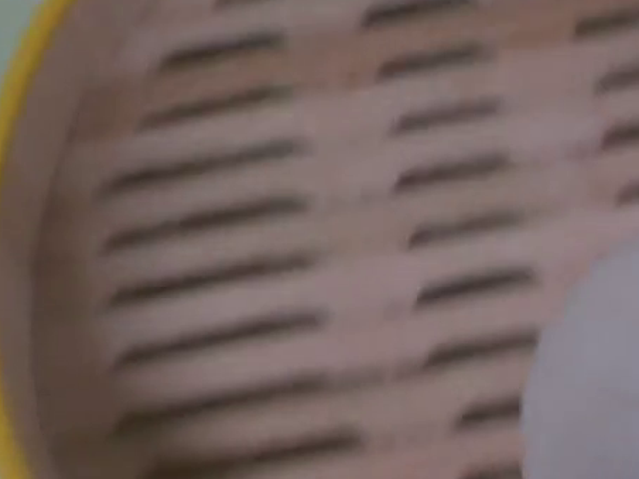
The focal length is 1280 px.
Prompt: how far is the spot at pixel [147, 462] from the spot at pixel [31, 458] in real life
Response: Going straight from the spot at pixel [31, 458] to the spot at pixel [147, 462] covers 3.0 cm.

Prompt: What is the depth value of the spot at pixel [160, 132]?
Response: The spot at pixel [160, 132] appears at a camera distance of 31.5 cm.

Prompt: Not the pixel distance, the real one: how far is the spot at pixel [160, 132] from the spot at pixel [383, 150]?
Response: The real-world distance between the spot at pixel [160, 132] and the spot at pixel [383, 150] is approximately 5.5 cm.

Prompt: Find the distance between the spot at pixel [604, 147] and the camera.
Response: From the lens, the spot at pixel [604, 147] is about 30.2 cm away.

